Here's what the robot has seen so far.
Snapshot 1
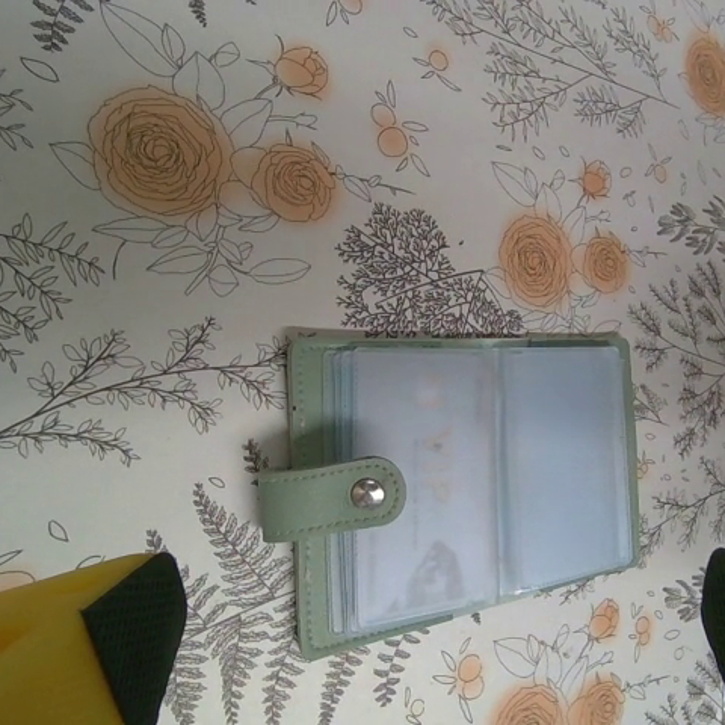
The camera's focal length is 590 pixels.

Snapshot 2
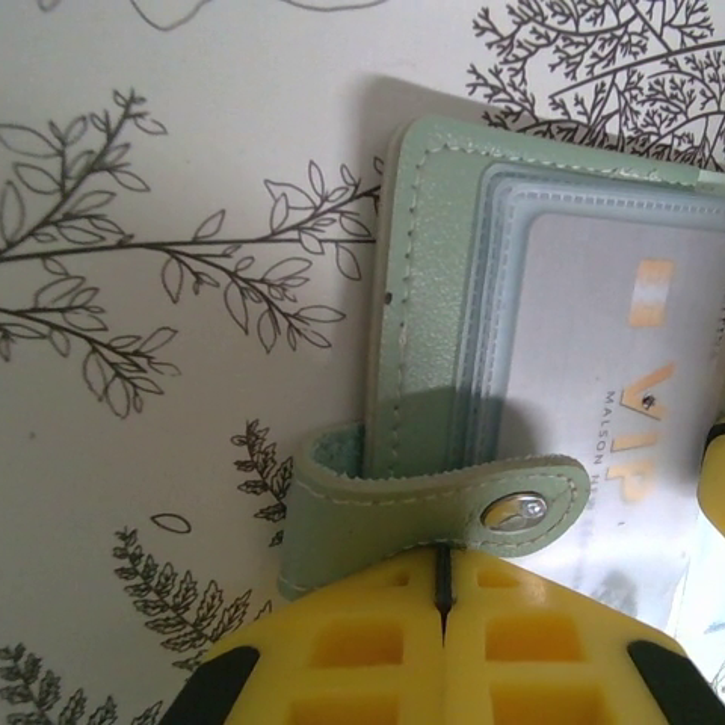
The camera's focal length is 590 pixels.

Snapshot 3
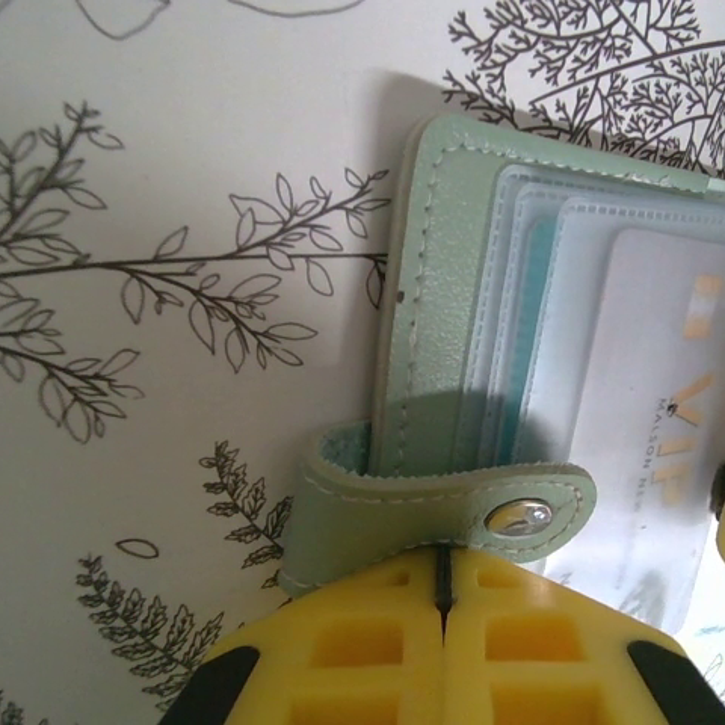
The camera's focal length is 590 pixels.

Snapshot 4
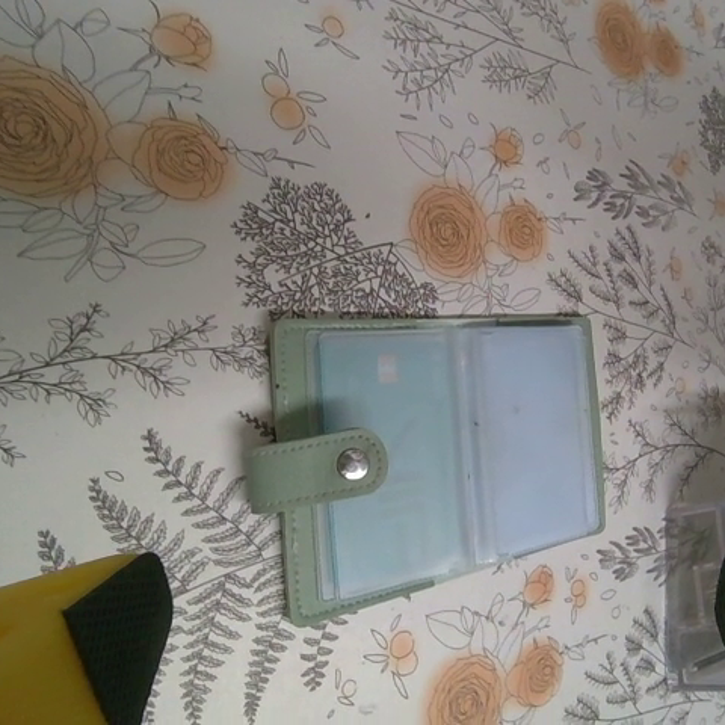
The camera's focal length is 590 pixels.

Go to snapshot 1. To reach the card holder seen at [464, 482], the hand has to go right.
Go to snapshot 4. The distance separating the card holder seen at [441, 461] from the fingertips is 14 cm.
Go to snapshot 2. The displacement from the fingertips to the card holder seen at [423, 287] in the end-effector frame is 0 cm left, 5 cm up and 1 cm forward.
